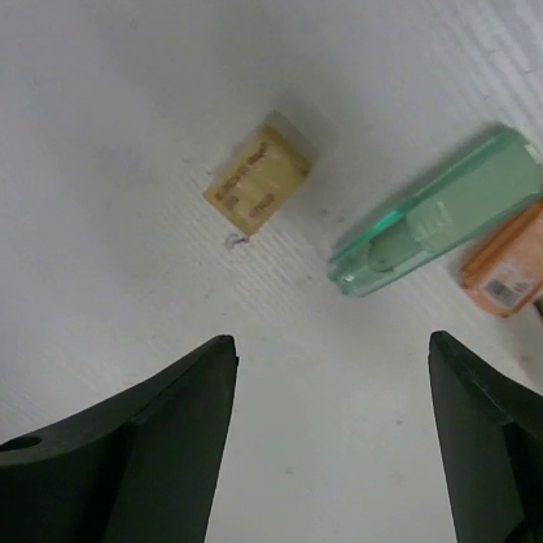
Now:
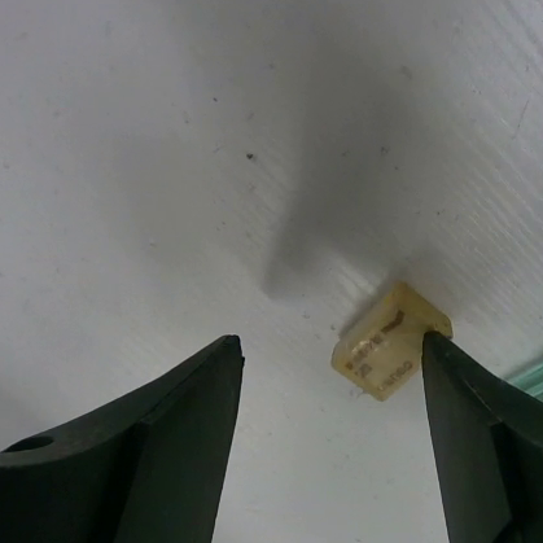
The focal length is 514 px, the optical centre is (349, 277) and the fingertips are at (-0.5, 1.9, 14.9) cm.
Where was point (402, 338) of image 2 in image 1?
[265, 171]
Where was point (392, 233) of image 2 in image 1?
[259, 74]
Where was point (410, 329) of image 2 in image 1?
[273, 162]
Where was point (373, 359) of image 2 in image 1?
[240, 191]
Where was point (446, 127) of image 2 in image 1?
out of view
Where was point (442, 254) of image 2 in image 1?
[303, 98]
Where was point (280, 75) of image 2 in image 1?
out of view
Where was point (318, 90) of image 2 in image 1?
out of view
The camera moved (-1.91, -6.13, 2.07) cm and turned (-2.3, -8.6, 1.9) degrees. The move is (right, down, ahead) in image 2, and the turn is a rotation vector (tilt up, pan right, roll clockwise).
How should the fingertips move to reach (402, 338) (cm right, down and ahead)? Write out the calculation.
Same point in image 1: (265, 171)
Lens distortion: small
With the camera's turn undone = (265, 171) rotated by (2.3, 8.6, -1.9) degrees = (339, 152)
Parallax in y = 152 - 338 = -186 px
Pixels from centre = 152 - 277 = -125 px
Depth = (focal length * move down - pixels from centre * move ahead) / parallax = (514 * (-6.13) - (-125) * 2.07) / (-186) = (-3150.82 - (-258.75)) / (-186) = -2892.07 / (-186) = 15.5 cm
Right of the camera = (x - centre x) * depth / focal length = (402 - 349) * 15.5 / 514 = 1.6 cm
Down from the camera = (y - centre y) * depth / focal length = (338 - 277) * 15.5 / 514 = 1.8 cm
From the fingertips = (right, down, depth) - fingertips = (1.6, 1.8, 15.5) - (-0.5, 1.9, 14.9) = (2.1, -0.1, 0.6) cm
Is that point where the fingertips would close? maybe
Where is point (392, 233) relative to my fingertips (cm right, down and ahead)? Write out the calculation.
Same point in image 1: (259, 74)
Lens distortion: small
With the camera's turn undone = (259, 74) rotated by (2.3, 8.6, -1.9) degrees = (329, 55)
Parallax in y = 55 - 233 = -178 px
Pixels from centre = 55 - 277 = -222 px
Depth = (focal length * move down - pixels from centre * move ahead) / parallax = (514 * (-6.13) - (-222) * 2.07) / (-178) = (-3150.82 - (-459.54)) / (-178) = -2691.28 / (-178) = 15.1 cm
Right of the camera = (x - centre x) * depth / focal length = (392 - 349) * 15.1 / 514 = 1.3 cm
Down from the camera = (y - centre y) * depth / focal length = (233 - 277) * 15.1 / 514 = -1.3 cm
From the fingertips = (right, down, depth) - fingertips = (1.3, -1.3, 15.1) - (-0.5, 1.9, 14.9) = (1.8, -3.2, 0.2) cm
Is that point where the fingertips would close? no
